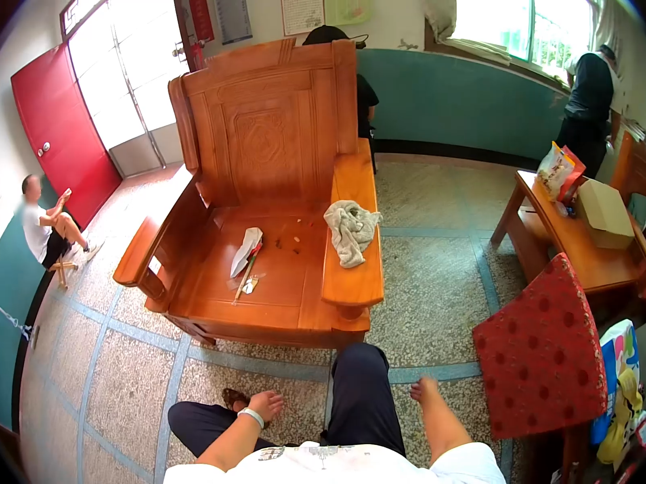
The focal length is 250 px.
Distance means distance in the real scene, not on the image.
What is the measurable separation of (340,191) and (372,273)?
0.28m

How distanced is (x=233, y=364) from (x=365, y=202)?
0.90m

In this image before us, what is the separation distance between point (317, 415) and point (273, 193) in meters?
0.92

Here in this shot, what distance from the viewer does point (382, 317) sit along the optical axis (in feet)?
3.47

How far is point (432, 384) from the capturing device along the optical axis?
0.50m

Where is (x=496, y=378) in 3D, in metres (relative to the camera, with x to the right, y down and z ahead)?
(0.687, 0.544, 0.698)

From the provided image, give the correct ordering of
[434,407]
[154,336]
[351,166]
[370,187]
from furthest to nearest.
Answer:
1. [154,336]
2. [351,166]
3. [370,187]
4. [434,407]

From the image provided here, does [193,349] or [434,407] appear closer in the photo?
[434,407]

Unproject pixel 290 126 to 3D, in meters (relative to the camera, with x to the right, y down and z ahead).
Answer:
(-0.123, -0.437, 0.861)

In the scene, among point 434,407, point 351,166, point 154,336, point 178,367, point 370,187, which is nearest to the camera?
point 434,407

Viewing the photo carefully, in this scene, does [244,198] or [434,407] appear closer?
[434,407]

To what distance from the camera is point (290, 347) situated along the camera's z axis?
3.334ft

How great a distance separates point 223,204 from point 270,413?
852mm

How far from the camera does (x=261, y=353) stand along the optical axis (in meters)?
1.01

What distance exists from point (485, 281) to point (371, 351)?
913mm

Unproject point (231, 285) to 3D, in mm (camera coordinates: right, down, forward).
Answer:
(-309, 146, 794)

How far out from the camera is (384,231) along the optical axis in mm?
1385

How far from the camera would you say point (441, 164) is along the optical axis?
188.0cm

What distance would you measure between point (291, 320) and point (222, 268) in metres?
0.35

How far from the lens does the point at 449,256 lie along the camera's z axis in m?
1.24

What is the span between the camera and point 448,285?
111.9 centimetres

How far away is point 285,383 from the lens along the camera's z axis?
90.8 cm

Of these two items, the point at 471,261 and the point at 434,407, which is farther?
the point at 471,261
